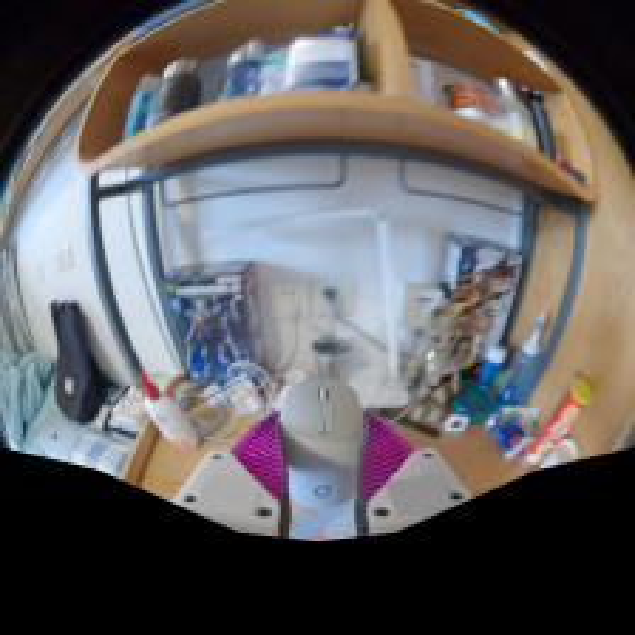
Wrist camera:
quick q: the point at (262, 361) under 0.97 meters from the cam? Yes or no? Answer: yes
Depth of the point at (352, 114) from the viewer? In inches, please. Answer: approximately 7 inches
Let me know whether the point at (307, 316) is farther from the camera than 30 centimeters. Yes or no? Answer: yes
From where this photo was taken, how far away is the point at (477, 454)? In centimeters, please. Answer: approximately 37 centimeters
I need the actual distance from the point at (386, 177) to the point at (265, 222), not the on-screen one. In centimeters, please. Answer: approximately 25 centimeters
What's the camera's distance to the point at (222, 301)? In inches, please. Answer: approximately 18 inches
